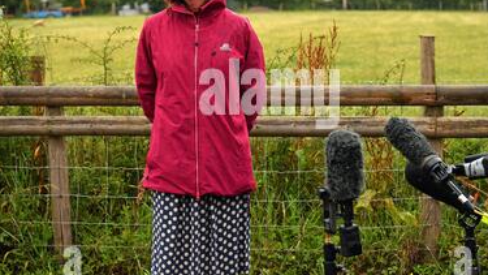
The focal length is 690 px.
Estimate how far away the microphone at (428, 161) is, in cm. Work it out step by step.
Edge pixels: (390, 118), (460, 212)
Real size across the line of sight ≈ 37.9 cm
Apparent size = √((460 − 390)² + (212 − 118)²) = 117 px
Depth = focal length × real size ÷ apparent size = 690 × 37.9 ÷ 117 = 223.5 cm
